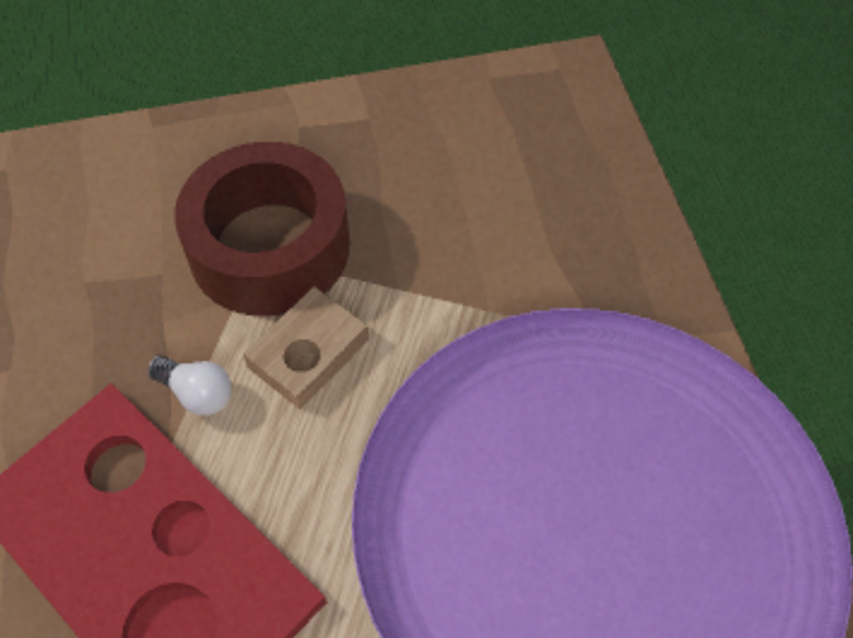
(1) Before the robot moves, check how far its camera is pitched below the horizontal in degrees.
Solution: 59
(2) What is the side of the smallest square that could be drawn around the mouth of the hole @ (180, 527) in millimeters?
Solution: 33
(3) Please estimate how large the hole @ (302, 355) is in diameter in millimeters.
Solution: 24
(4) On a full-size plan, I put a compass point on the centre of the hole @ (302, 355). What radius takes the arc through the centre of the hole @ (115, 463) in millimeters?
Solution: 131
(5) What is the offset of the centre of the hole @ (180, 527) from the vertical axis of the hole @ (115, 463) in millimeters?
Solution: 60
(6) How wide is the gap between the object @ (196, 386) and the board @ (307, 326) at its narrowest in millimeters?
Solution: 15
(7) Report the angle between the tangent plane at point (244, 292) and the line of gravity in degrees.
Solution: 0
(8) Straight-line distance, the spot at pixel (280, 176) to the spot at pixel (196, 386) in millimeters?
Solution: 168
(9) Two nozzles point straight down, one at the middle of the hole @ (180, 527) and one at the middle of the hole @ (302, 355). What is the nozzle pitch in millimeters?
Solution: 128
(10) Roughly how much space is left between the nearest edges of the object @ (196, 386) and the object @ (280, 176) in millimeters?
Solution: 50
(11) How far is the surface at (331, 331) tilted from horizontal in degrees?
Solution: 0
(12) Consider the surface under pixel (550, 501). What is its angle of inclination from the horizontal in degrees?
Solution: 0
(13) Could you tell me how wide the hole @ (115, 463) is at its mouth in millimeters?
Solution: 37
